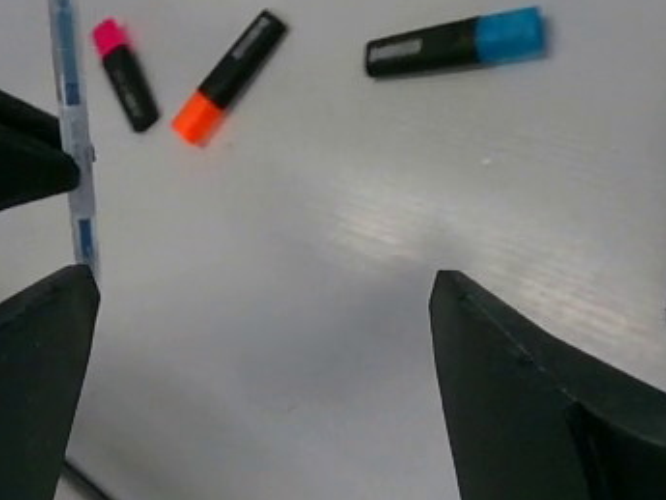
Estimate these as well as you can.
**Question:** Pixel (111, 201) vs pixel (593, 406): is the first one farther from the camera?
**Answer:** Yes

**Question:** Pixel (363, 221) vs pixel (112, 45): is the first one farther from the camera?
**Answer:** No

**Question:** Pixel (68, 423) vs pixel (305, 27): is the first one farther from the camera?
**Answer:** No

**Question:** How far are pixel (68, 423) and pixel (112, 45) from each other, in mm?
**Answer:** Approximately 493 millimetres

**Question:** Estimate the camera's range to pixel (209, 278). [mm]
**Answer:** Approximately 494 millimetres

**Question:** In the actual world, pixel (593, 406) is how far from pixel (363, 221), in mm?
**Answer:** Approximately 365 millimetres

